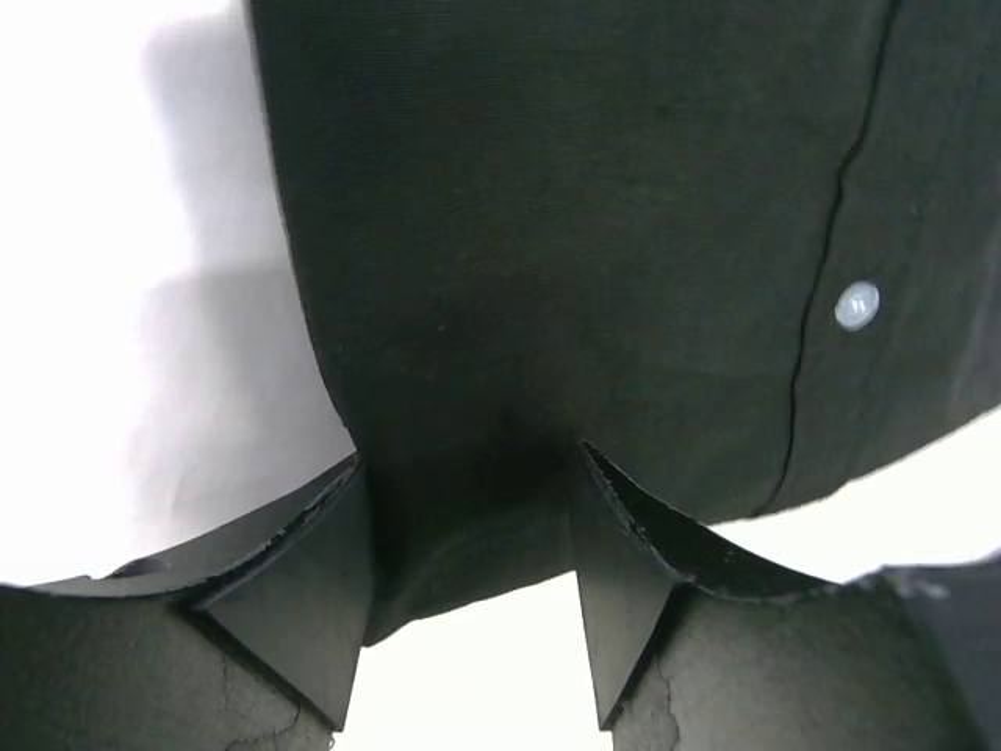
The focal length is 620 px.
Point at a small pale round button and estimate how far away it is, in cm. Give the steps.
Position in the image: (856, 309)
Edges: (846, 329), (869, 283)
Size in the image = √((869 − 846)² + (329 − 283)²) = 51 px
Actual size ≈ 1.6 cm
Distance from the camera = focal length × actual size / size in the image = 620 × 1.6 / 51 = 19.5 cm
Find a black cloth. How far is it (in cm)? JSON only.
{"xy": [588, 219], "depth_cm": 14.0}
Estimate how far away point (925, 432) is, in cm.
25.2
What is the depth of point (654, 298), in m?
0.158
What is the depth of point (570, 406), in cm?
16.1
